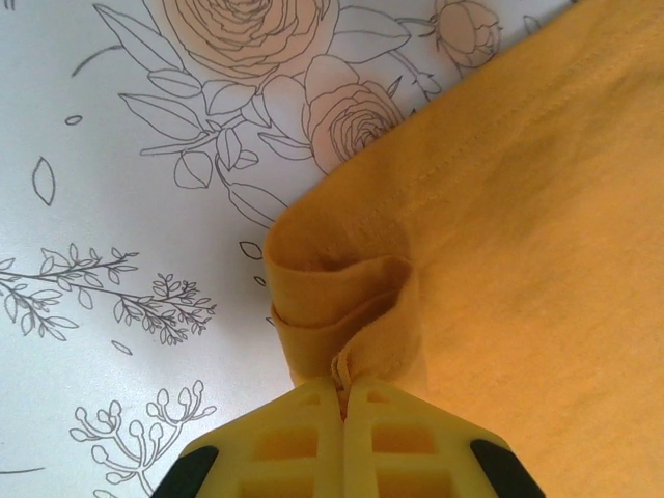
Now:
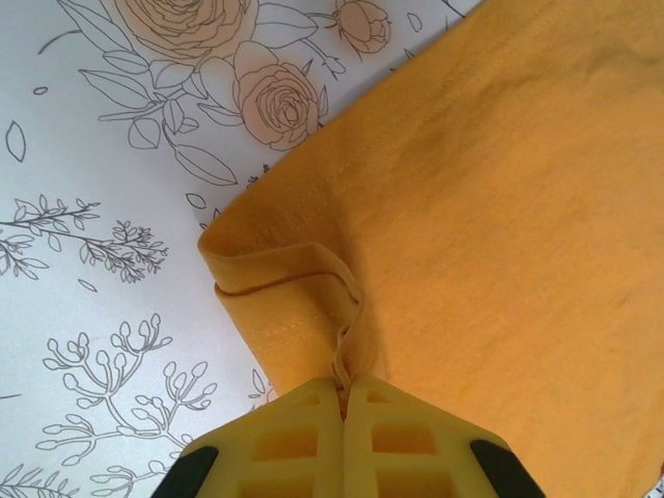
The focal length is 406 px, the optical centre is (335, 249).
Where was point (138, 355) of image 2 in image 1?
[177, 426]
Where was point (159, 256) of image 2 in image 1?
[205, 315]
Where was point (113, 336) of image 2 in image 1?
[149, 405]
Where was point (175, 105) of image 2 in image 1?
[232, 135]
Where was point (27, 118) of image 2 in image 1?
[57, 154]
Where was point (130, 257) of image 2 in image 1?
[171, 316]
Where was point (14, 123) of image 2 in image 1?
[42, 160]
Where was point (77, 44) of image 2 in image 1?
[118, 62]
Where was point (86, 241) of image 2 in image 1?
[122, 297]
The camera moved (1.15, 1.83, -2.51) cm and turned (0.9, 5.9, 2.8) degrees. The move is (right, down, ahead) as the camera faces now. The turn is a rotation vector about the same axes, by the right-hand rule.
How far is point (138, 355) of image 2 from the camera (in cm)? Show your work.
In image 1: (177, 426)
Lens distortion: small
Without the rotation = (177, 426) rotated by (-0.9, -5.9, -2.8) degrees = (135, 451)
Parallax in y = 451 − 355 = 96 px
Pixels from centre = 451 − 249 = 202 px
Depth = (focal length × move down − pixels from centre × move ahead) / parallax = (406 × 1.83 − 202 × (-2.51)) / 96 = (742.98 − (-507.02)) / 96 = 1250 / 96 = 13.0 cm
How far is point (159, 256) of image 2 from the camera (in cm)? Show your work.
In image 1: (205, 315)
Lens distortion: small
Without the rotation = (205, 315) rotated by (-0.9, -5.9, -2.8) degrees = (160, 332)
Parallax in y = 332 − 256 = 76 px
Pixels from centre = 332 − 249 = 83 px
Depth = (focal length × move down − pixels from centre × move ahead) / parallax = (406 × 1.83 − 83 × (-2.51)) / 76 = (742.98 − (-208.33)) / 76 = 951.31 / 76 = 12.5 cm
